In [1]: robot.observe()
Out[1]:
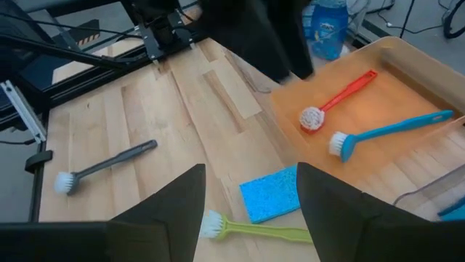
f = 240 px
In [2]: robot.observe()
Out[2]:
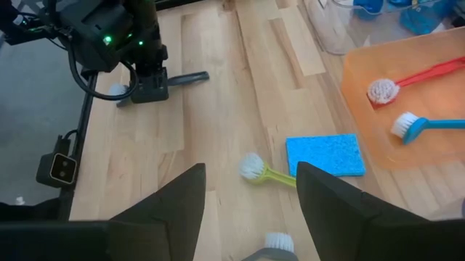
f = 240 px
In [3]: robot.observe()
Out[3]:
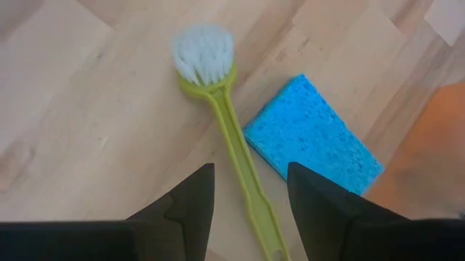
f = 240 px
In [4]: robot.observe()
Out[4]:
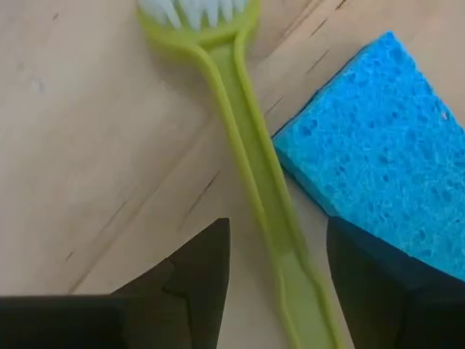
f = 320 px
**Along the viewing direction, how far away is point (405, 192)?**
11.6 centimetres

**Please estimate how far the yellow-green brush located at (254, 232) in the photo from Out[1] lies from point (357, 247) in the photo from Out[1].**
28.3 centimetres

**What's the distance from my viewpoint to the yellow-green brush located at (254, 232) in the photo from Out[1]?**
32.6 centimetres

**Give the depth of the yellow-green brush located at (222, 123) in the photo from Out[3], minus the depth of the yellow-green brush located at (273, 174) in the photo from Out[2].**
-18.3 centimetres

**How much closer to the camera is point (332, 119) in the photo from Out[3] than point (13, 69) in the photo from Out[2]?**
182.9 centimetres

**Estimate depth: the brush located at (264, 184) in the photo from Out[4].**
10.4 centimetres

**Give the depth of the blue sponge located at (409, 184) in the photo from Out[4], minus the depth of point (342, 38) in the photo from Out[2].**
-34.9 centimetres

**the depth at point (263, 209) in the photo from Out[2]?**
33.5 centimetres

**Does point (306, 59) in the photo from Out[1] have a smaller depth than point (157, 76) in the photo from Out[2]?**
yes

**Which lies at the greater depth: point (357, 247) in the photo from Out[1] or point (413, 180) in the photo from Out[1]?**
point (413, 180) in the photo from Out[1]

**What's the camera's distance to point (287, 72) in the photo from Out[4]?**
12.3 centimetres

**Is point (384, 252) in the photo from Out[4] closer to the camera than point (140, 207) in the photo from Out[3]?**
yes

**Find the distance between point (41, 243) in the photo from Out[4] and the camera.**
11.0 centimetres

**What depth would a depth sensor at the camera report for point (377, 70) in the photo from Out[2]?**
40.3 centimetres

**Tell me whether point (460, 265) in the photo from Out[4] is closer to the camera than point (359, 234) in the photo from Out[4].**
no

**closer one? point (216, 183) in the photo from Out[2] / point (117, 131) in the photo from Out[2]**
point (216, 183) in the photo from Out[2]

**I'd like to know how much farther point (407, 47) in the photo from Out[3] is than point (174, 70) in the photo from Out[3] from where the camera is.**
4.2 centimetres

